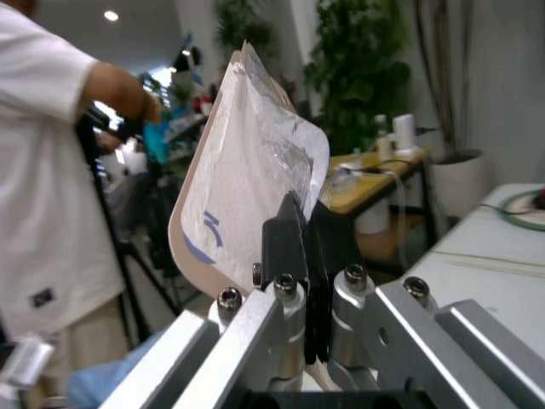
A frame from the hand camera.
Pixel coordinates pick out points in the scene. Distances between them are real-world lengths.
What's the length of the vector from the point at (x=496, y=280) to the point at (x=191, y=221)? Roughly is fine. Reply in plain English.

distance from the point at (x=496, y=280) to the point at (x=191, y=221) is roughly 0.56m

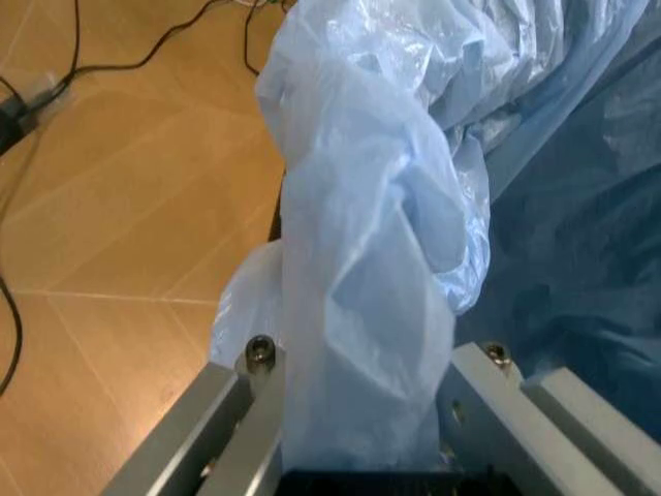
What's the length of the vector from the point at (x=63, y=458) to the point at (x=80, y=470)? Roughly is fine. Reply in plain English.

distance from the point at (x=63, y=458) to the point at (x=80, y=470) is roughly 0.03m

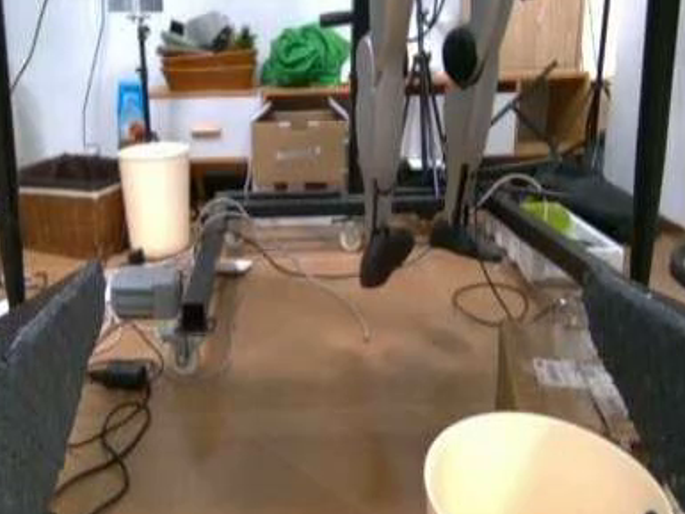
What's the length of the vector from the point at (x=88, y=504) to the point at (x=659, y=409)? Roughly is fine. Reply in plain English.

distance from the point at (x=88, y=504) to the point at (x=659, y=409) is roughly 1.02m

